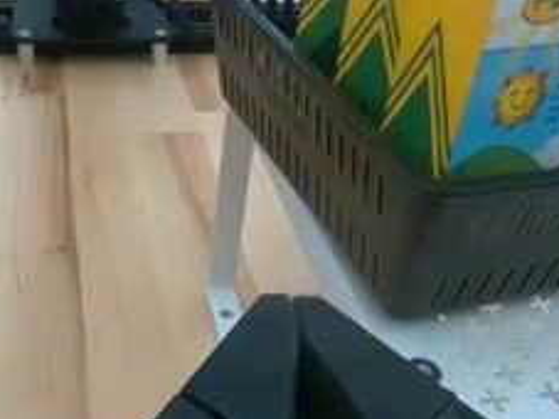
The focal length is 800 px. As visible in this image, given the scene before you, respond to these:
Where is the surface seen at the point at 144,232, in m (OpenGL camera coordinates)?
(-0.079, -0.013, -0.463)

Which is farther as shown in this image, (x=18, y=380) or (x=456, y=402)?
(x=18, y=380)

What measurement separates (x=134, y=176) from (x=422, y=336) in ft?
1.092

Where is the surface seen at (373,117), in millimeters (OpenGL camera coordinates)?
(23, 24, -205)

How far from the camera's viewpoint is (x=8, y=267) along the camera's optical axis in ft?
1.384

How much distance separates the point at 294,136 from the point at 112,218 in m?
0.260

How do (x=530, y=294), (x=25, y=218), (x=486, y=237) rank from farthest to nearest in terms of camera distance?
(x=25, y=218)
(x=530, y=294)
(x=486, y=237)

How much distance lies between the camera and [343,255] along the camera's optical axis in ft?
0.750

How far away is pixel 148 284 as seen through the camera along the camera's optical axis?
1.397ft

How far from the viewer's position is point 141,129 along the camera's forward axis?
1.839 feet

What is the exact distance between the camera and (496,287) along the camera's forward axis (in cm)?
21.3

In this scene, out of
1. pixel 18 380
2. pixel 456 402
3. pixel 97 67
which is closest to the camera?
pixel 456 402

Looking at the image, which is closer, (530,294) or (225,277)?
(530,294)

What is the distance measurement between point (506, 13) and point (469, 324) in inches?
3.43

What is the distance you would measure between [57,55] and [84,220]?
233mm

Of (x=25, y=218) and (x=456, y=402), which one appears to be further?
(x=25, y=218)

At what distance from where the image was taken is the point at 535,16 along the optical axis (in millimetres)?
170

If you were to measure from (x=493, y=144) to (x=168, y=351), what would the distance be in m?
0.240

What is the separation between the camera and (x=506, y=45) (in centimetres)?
17.1

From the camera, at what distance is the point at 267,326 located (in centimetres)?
9.4

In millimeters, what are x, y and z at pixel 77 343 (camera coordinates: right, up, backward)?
(-98, -65, -383)

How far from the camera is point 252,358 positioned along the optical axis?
8.5 cm

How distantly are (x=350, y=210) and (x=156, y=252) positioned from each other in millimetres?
256
